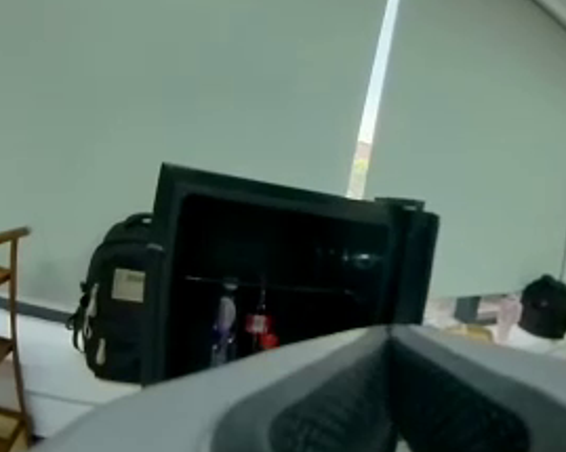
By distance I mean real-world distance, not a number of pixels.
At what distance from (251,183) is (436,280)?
1306mm

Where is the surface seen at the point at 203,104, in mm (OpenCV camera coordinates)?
(-298, -421, 1098)

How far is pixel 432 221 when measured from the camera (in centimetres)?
45.6

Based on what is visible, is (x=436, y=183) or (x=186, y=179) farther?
(x=436, y=183)

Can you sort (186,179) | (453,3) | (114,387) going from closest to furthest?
1. (186,179)
2. (114,387)
3. (453,3)

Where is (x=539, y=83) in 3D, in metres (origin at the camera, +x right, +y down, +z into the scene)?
(1.586, -0.882, 1.425)

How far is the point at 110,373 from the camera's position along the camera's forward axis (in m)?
0.973

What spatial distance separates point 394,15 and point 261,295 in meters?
1.297

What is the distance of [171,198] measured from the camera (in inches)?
17.52

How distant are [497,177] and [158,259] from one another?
167.3 cm

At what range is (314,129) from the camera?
1.196m

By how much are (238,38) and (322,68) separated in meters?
0.347

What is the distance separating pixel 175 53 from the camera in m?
1.046

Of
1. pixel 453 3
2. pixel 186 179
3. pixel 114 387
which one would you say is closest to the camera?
pixel 186 179

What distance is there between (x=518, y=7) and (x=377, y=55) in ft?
3.959

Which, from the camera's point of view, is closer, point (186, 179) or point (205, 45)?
point (186, 179)

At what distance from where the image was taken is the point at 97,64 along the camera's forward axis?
0.997 meters

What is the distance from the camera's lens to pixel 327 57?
1155mm

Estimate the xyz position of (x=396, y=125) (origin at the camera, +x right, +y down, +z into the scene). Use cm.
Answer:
(48.3, -43.8, 126.4)

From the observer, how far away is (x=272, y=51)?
111.0 cm

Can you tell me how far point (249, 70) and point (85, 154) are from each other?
2.118 feet

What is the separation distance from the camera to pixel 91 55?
0.988 meters

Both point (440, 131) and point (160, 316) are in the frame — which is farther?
point (440, 131)
